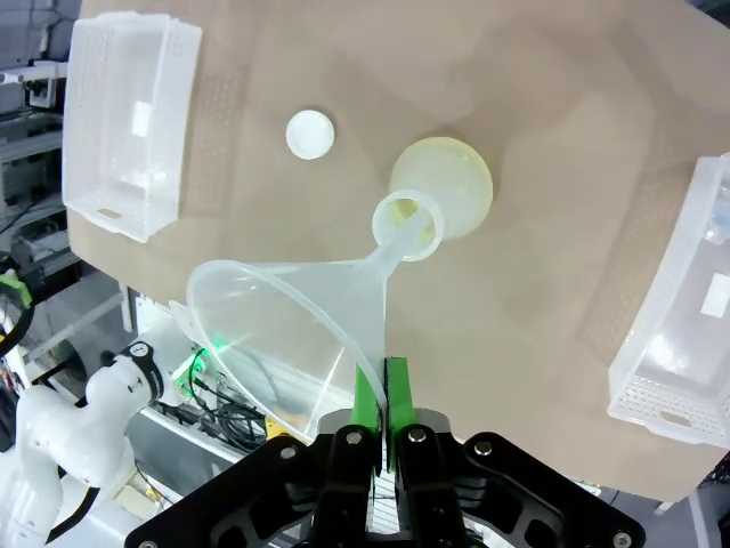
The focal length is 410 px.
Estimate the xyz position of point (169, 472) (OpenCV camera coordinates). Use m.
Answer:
(-0.566, 0.550, 1.000)

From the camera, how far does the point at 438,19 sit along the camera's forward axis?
1.140ft

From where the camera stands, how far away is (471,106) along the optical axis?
1.225 ft

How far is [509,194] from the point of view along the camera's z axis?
0.395 m

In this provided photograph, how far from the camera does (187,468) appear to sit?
95.1 cm

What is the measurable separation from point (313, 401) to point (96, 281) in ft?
7.910

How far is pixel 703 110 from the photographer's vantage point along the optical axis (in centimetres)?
29.0

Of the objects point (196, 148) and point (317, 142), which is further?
point (196, 148)

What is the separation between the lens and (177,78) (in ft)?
1.377

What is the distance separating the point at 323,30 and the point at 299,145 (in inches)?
5.20

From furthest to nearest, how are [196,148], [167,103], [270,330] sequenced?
[196,148], [167,103], [270,330]

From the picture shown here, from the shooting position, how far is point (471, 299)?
0.451m

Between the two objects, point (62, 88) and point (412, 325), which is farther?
point (62, 88)

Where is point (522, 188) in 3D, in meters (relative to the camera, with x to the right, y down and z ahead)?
(0.156, -0.091, 0.388)

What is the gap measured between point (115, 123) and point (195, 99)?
6.85 inches

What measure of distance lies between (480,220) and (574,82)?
0.559 feet

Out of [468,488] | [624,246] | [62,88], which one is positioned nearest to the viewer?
[468,488]

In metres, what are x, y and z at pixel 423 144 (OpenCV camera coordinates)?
(0.055, -0.132, 0.386)

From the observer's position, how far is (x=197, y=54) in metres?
0.434

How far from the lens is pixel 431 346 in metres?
0.489

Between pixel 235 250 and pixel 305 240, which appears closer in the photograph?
pixel 305 240

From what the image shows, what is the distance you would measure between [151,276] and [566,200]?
1.969 ft

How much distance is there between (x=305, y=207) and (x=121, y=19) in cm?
34.7
